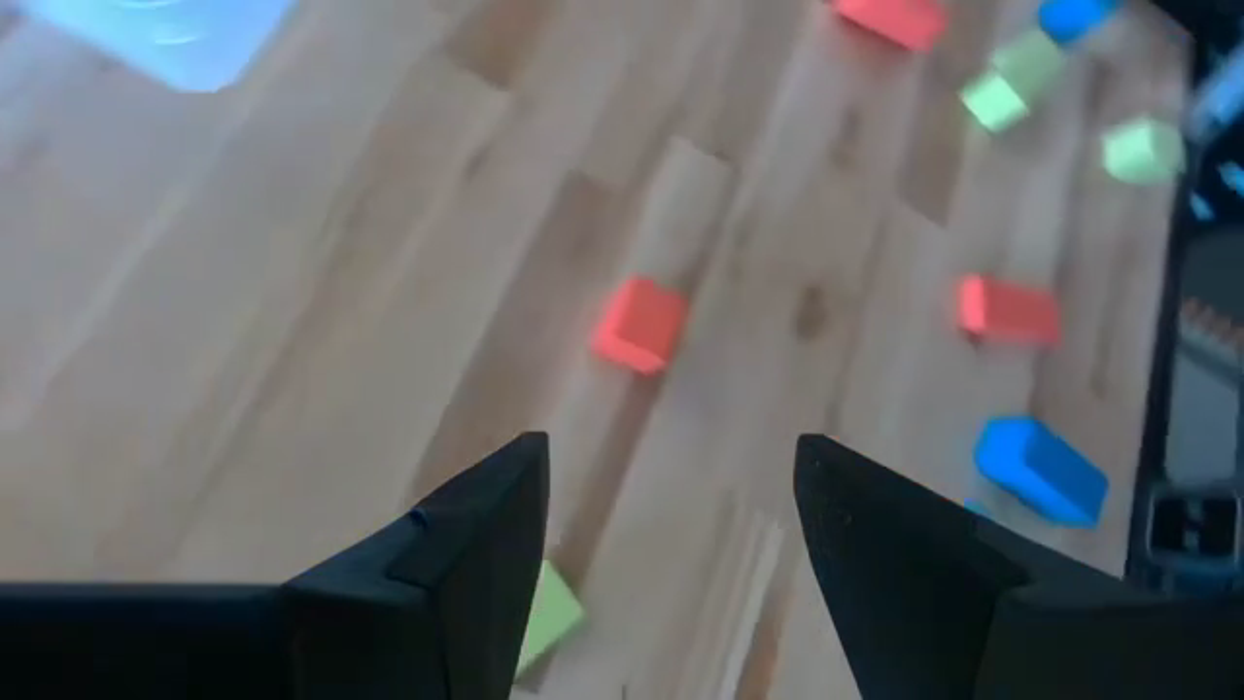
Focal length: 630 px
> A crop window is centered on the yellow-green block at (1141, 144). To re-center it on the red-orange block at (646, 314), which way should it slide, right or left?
Left.
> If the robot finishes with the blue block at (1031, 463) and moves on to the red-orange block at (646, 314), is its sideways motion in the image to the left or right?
Left.
